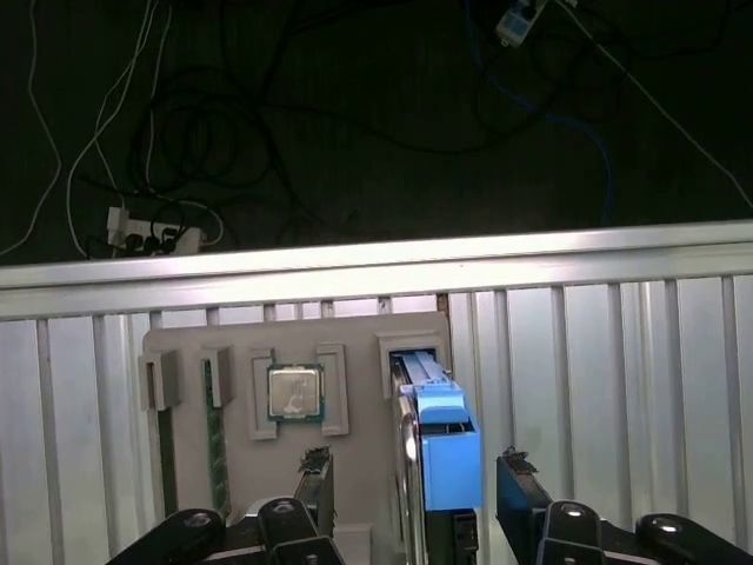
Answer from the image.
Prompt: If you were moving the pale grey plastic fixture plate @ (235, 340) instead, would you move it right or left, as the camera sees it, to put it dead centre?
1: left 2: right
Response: 2

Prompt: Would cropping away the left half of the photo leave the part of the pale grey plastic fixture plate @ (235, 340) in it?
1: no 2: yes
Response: 1

